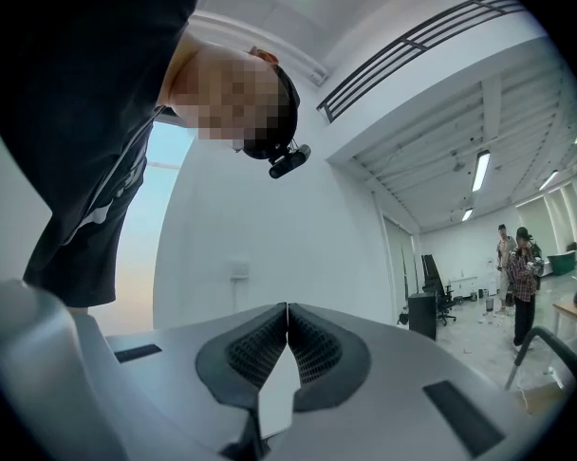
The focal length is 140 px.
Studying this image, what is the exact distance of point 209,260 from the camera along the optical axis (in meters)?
0.56

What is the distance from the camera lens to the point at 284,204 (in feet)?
2.90

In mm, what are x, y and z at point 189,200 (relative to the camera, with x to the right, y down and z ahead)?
(-454, -138, 570)

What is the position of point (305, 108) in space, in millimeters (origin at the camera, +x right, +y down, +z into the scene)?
(223, -1633, 1566)

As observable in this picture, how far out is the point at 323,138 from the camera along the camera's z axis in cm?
143.6

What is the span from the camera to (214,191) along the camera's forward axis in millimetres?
651

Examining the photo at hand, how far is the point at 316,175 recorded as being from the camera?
119.3cm

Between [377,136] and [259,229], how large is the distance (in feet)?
4.30

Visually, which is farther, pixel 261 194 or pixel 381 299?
pixel 381 299

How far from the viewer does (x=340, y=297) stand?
37.60 inches

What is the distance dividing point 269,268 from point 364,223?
4.210 ft

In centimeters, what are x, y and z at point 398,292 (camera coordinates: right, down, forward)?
(211.5, 119.7, 223.0)

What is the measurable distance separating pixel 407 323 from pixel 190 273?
10.689 ft

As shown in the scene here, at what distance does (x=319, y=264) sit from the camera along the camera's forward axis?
922mm

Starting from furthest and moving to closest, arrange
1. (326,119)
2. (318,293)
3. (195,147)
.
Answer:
1. (326,119)
2. (318,293)
3. (195,147)

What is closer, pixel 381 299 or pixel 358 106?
pixel 358 106

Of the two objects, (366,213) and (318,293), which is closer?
(318,293)

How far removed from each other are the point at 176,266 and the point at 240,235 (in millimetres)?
313

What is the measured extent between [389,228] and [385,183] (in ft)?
3.45

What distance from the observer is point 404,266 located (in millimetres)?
2793

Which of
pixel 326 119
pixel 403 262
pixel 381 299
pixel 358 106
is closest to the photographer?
pixel 358 106

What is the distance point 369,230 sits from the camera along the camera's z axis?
1543 mm

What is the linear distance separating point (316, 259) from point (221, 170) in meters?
0.79
